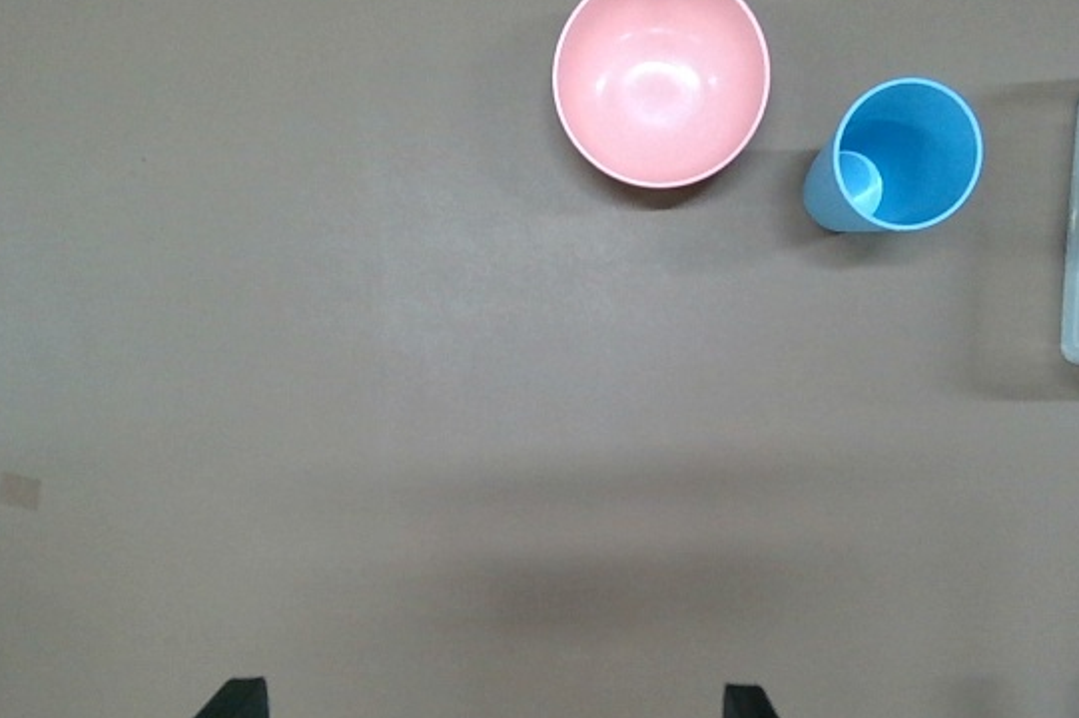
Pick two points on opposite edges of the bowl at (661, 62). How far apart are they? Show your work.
Physical size ≈ 13.5 cm
Edge pixels: (553, 75), (768, 75)
Size in the image = 768 − 553 = 215 px
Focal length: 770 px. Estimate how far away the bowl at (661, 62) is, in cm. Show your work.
Depth = focal length × physical size ÷ size in the image = 770 × 13.5 ÷ 215 = 48.3 cm
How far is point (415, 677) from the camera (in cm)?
57.4
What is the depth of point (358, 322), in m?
0.548
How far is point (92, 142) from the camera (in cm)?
54.1
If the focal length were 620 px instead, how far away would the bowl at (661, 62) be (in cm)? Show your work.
Depth = focal length × physical size ÷ size in the image = 620 × 13.5 ÷ 215 = 38.9 cm
